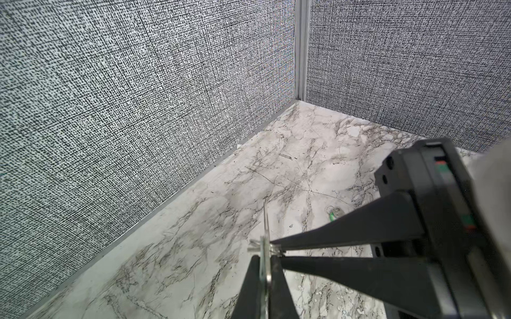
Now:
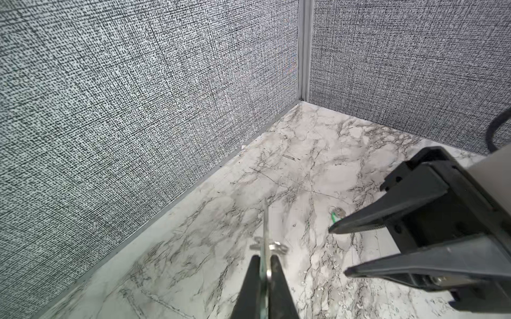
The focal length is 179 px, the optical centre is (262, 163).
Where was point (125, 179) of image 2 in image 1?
[113, 178]
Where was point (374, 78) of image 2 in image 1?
[372, 76]
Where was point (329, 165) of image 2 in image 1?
[327, 164]
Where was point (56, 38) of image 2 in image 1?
[34, 24]
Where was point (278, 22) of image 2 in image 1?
[274, 19]
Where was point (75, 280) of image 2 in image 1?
[57, 286]
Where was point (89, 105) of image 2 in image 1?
[73, 98]
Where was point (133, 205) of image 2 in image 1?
[121, 206]
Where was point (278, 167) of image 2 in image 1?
[274, 167]
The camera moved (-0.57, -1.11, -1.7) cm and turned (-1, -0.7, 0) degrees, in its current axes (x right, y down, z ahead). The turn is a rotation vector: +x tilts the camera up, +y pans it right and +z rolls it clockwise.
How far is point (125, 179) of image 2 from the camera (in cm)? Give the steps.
Same point in image 1: (113, 178)
Lens distortion: small
With the camera's turn undone = (113, 178) rotated by (1, 0.7, 0) degrees = (117, 175)
Disparity in x = 117 − 125 = -8 px, too small to triangulate
Depth ≈ 41.0 cm
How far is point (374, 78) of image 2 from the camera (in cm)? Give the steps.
Same point in image 1: (372, 76)
Lens distortion: small, but non-square pixels can throw off triangulation
Depth ≈ 59.5 cm
